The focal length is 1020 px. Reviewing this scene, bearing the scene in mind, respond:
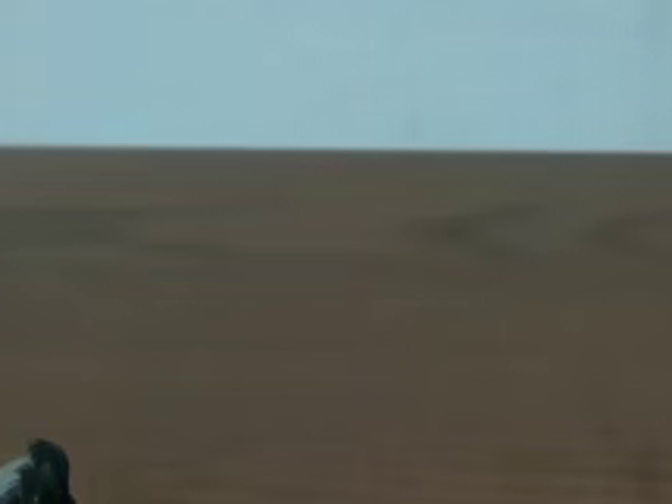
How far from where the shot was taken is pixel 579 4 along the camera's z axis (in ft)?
1.86

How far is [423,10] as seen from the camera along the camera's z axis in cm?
58.7

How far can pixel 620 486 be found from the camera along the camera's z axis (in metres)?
0.37

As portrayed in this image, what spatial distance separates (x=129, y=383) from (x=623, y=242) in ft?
0.82

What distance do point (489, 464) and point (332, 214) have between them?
21.9 centimetres

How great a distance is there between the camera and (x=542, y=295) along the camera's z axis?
48.4 cm

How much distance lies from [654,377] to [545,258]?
0.11 meters

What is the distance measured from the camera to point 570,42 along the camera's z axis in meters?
0.58

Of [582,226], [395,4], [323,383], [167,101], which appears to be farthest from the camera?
[167,101]

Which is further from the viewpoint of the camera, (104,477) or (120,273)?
(120,273)

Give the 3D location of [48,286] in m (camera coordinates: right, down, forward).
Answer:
(-0.135, 0.016, 0.536)

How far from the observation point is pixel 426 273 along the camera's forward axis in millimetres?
511

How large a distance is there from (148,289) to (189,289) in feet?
0.07

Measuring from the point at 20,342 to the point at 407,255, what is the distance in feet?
0.60

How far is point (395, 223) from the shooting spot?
1.833 feet

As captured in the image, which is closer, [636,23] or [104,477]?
[104,477]

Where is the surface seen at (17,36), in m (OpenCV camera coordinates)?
(-0.183, -0.128, 0.643)

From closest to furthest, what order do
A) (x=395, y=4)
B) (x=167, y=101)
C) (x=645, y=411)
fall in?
(x=645, y=411) < (x=395, y=4) < (x=167, y=101)

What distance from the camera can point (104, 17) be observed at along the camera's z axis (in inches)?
24.66

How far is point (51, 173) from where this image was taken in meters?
0.65

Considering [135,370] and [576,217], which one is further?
[576,217]

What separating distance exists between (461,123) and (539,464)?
0.921 ft

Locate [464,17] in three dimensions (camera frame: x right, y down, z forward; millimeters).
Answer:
(75, -136, 584)
